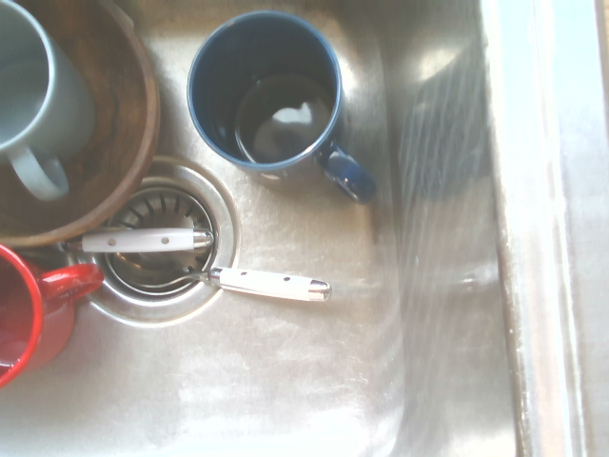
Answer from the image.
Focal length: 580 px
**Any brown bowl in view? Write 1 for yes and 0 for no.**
1

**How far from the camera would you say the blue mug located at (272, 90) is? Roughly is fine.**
The estimated depth of the blue mug located at (272, 90) from the camera is 42 cm.

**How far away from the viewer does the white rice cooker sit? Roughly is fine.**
I can't find the white rice cooker in this picture.

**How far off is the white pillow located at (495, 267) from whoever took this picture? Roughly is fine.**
The camera can't see the white pillow from here.

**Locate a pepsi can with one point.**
I'd need a view that shows the pepsi can, and this one doesn't.

